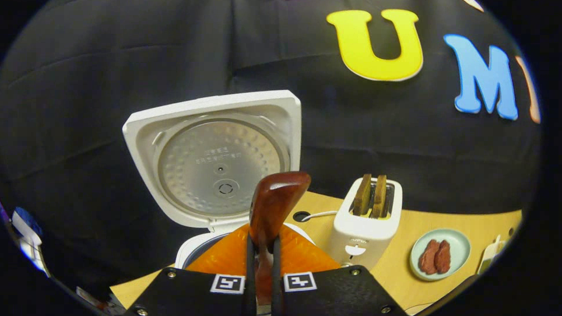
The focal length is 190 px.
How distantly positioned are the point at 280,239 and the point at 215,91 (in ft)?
2.686

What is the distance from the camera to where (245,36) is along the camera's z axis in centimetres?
68.8

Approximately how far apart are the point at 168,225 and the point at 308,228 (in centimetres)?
75.6

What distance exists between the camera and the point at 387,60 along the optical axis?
46.5cm

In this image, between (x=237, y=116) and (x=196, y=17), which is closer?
(x=237, y=116)

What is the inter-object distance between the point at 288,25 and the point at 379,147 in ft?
2.099

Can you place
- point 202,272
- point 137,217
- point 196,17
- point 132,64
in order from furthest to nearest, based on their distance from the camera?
point 137,217 > point 196,17 > point 132,64 > point 202,272

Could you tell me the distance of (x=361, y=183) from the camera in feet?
1.282

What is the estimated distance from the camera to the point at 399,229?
433 mm

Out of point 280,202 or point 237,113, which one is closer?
point 280,202

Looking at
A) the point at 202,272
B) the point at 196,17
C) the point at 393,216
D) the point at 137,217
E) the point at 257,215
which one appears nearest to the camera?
the point at 202,272

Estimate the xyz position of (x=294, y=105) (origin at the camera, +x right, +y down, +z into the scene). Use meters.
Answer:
(0.019, -0.075, 0.230)

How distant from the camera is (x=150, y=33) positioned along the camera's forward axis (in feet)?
1.452

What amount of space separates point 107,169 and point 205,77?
2.086ft

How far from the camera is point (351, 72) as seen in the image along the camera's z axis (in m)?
0.548

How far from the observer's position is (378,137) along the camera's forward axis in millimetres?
585

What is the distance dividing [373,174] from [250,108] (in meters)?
0.588

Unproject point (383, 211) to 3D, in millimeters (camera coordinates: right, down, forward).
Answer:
(203, 123, 313)

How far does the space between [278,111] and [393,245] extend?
484mm

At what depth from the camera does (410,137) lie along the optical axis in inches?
20.44

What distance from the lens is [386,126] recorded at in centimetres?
55.8

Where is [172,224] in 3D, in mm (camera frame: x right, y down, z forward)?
(-559, 417, 817)
